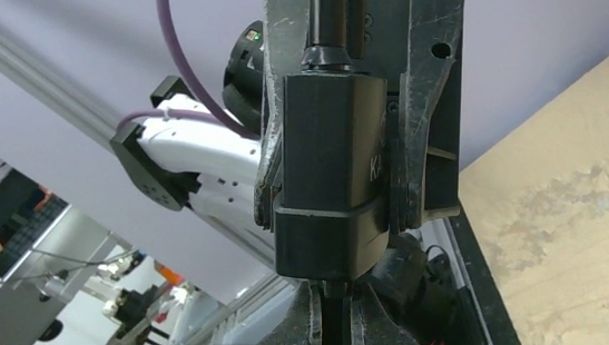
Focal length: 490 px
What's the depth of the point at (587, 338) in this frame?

Roughly 42.2cm.

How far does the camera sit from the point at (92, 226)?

The point at (92, 226) sits about 120.0cm away.

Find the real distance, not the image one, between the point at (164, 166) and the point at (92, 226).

They're about 81.9cm apart.

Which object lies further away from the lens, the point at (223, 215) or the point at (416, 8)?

That would be the point at (223, 215).

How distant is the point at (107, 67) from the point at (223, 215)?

Roughly 34.8cm.

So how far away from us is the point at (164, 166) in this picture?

It's about 48.1cm away.

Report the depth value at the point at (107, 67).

73.8cm, roughly.

